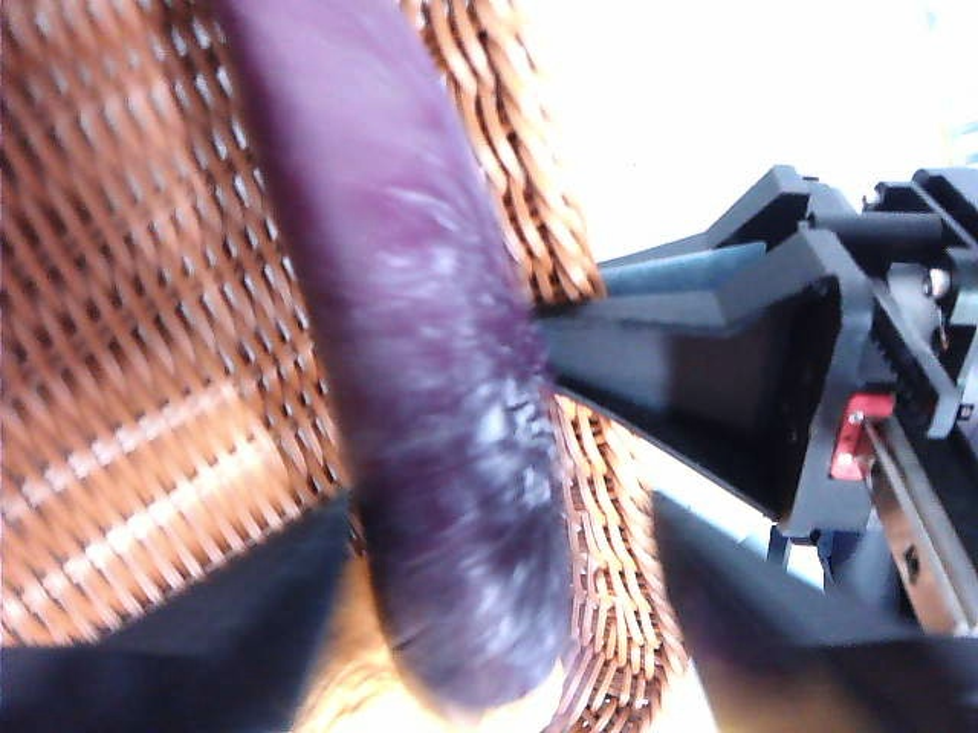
the weave at (294, 400) side-to-side offset relative to the gripper: 6 centimetres to the left.
the weave at (294, 400) depth along approach from the gripper tips: 6 centimetres.
